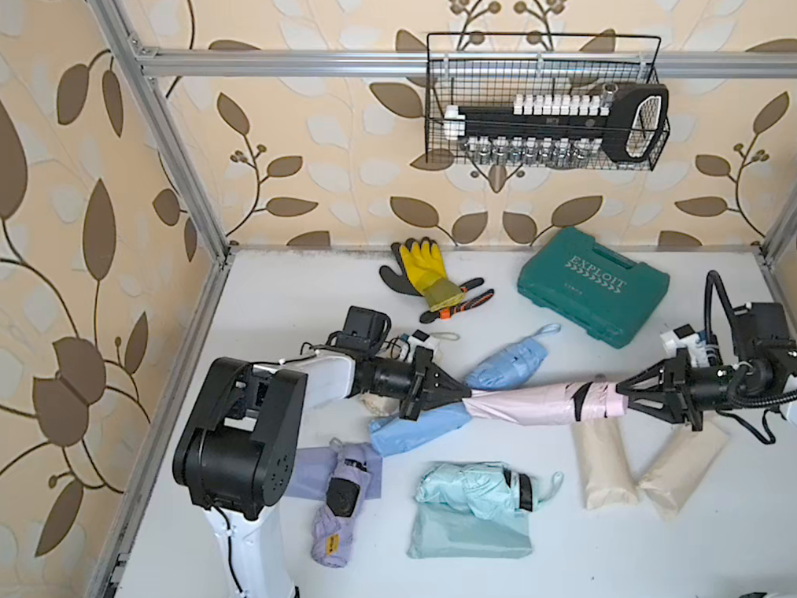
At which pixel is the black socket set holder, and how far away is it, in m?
(625, 122), 0.853 m
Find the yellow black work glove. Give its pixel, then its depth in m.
(419, 270), 1.159 m
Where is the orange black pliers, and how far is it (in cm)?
(429, 315), 110.6 cm
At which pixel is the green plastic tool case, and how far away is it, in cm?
(568, 275), 112.5 cm
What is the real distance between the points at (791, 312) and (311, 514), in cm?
99.7
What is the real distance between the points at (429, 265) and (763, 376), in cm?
69.2
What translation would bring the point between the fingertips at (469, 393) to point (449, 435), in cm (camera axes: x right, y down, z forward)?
-3.2, 7.8, 5.9
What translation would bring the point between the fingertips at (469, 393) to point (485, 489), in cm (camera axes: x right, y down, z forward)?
2.2, 13.5, -4.4
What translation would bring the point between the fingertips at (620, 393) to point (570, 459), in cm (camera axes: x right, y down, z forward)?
-4.9, 12.3, 11.2
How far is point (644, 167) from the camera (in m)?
0.911
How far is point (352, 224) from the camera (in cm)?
122.0
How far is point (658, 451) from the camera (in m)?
0.939
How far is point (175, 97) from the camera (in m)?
1.000
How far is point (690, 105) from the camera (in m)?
1.006
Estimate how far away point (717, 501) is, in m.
0.906
